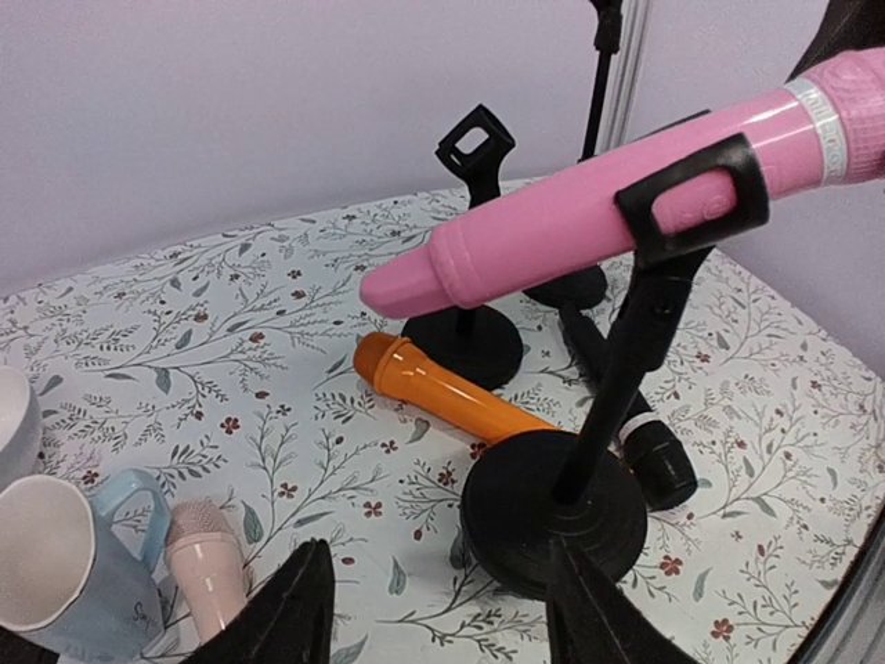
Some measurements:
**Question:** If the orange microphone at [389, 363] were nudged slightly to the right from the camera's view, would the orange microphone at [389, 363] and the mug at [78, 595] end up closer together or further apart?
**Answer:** further apart

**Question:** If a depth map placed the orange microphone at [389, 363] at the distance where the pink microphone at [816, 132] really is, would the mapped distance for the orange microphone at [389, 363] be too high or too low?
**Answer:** too low

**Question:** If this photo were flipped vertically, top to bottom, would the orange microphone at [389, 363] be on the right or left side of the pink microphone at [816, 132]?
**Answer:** left

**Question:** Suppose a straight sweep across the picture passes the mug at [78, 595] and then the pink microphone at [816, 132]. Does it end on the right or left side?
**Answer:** right

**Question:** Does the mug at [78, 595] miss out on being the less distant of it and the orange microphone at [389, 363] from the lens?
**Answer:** no

